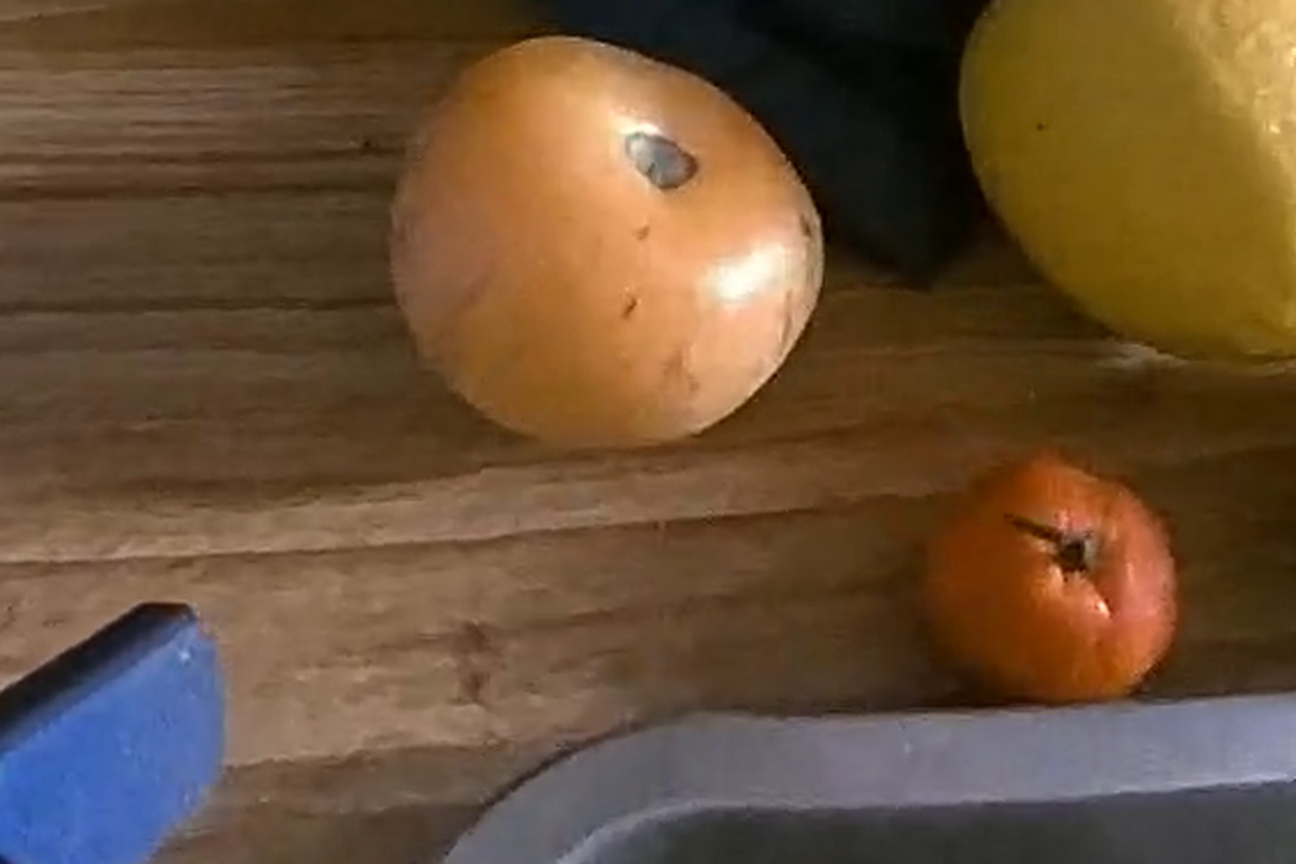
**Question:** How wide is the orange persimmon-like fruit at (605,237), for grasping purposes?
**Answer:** 4.6 centimetres

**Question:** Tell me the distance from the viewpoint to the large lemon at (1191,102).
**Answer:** 18.6 centimetres

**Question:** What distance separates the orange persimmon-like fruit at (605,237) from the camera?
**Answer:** 17.6 centimetres

